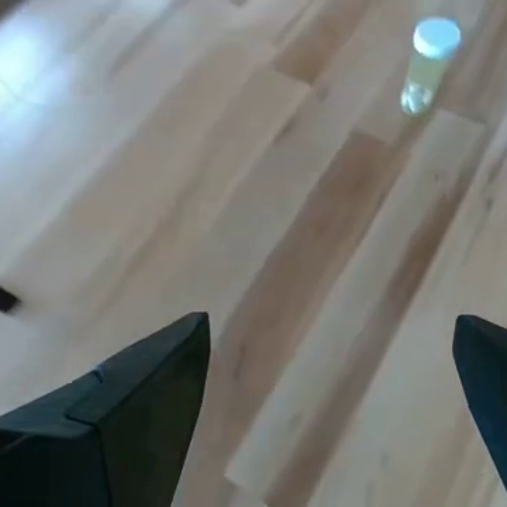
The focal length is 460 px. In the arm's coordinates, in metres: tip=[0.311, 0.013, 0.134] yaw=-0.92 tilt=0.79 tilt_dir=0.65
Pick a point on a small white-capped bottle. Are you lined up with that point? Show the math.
Small white-capped bottle: at (435, 34)
Spot straight below the gripper: (320, 412)
Gap right in the image ≈ 0.072 m
Gap up in the image ≈ 0.208 m
Image right, in the arm's axes = (cos(yaw), sin(yaw)) = (cos(-0.92), sin(-0.92)) = (0.606, -0.796)
Image up, in the arm's axes = (-sin(yaw), cos(yaw)) = (0.796, 0.606)
Move = gap right × image right + gap up × image up = 0.072 × (0.606, -0.796) + 0.208 × (0.796, 0.606) = (0.209, 0.069) m
New position = tip + move = (0.311, 0.013) + (0.209, 0.069) = (0.520, 0.082) m
Distance to move = √(0.209² + 0.069²) = 0.220 m
Lined up (within 0.02 m)? 0.220 ≥ 0.02, so no
